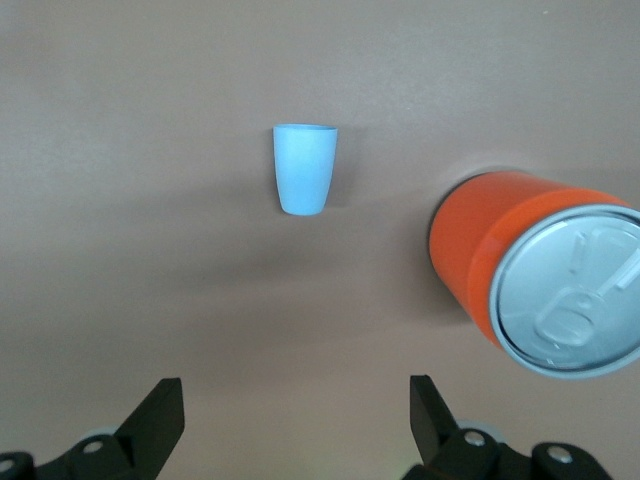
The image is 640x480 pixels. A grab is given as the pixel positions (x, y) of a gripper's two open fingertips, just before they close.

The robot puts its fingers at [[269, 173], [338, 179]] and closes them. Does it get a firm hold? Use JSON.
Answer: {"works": true}

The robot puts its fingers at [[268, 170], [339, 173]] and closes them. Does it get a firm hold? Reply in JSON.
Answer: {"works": true}

